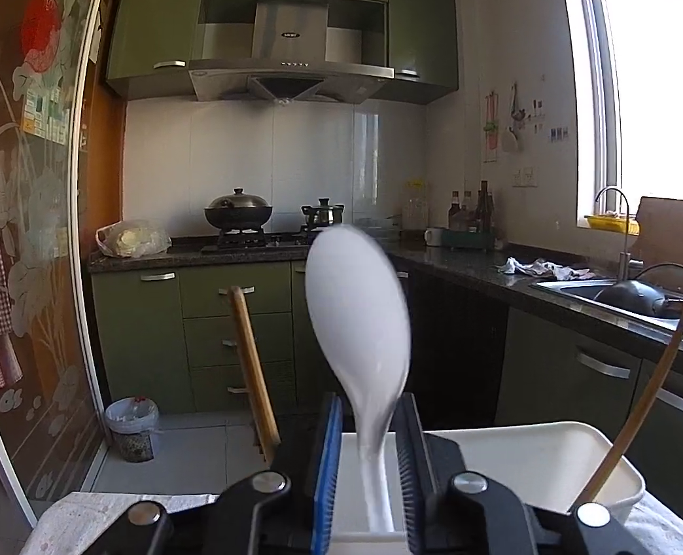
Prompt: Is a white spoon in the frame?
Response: Yes

